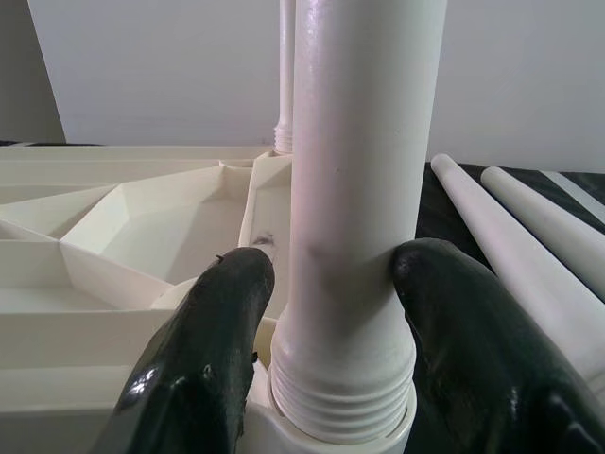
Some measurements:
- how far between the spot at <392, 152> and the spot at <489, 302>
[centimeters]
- 3.6 cm
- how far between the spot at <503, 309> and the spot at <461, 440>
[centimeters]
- 2.4 cm
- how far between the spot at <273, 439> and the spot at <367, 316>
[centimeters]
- 4.4 cm
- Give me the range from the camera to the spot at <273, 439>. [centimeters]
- 10.5 cm
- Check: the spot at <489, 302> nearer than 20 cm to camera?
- yes
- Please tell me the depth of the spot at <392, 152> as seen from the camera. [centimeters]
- 8.4 cm
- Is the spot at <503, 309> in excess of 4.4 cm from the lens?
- yes
